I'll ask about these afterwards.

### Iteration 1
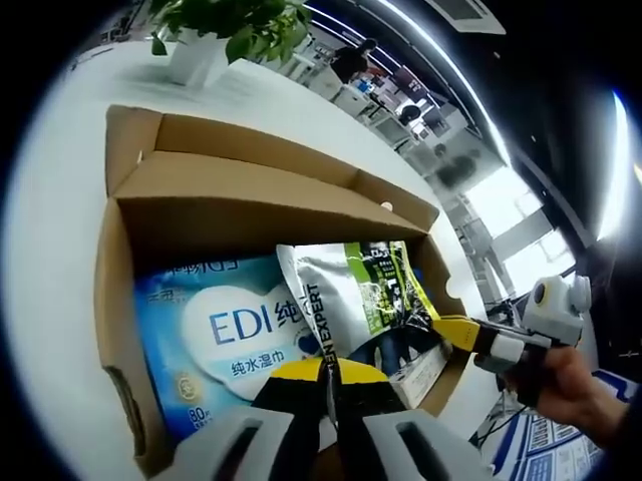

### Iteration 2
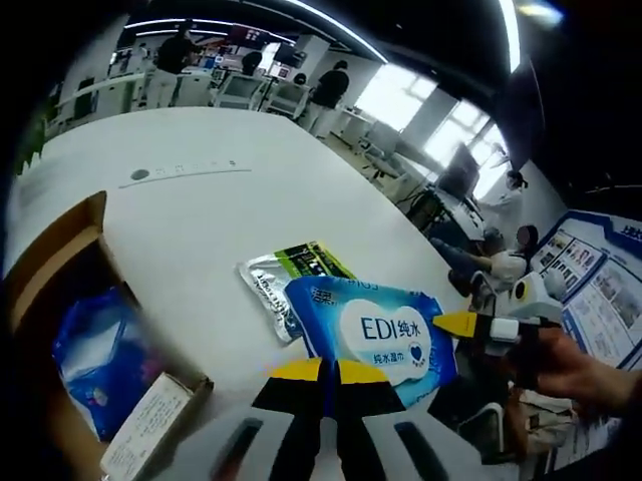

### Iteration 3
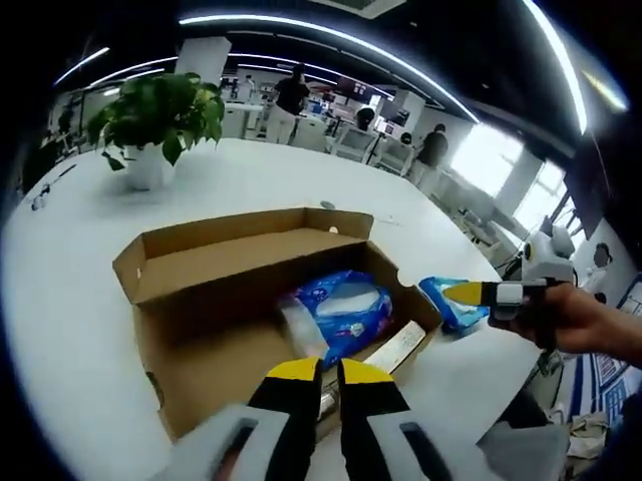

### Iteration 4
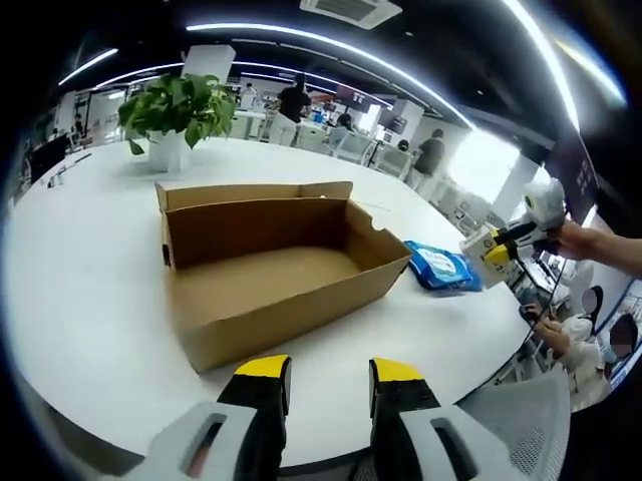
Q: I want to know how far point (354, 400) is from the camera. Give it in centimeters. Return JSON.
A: {"value_cm": 18.8}
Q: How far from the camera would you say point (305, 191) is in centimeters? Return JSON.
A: {"value_cm": 44.6}
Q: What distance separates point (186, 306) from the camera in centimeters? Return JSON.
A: {"value_cm": 20.0}
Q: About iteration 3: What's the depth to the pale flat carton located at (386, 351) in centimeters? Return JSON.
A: {"value_cm": 19.8}
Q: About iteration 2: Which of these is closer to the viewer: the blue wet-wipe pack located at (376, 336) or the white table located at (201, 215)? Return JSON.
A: {"value": "blue wet-wipe pack"}
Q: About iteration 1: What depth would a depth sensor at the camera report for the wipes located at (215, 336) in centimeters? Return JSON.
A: {"value_cm": 9.8}
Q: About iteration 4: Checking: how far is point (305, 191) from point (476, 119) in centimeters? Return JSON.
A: {"value_cm": 519.4}
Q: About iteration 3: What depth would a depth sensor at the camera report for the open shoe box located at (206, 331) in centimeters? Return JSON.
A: {"value_cm": 20.0}
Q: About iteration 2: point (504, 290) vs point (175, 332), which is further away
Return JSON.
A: {"value": "point (504, 290)"}
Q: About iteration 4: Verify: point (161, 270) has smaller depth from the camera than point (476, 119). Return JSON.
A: {"value": true}
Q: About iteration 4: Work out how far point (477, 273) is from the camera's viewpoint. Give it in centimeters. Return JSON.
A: {"value_cm": 32.6}
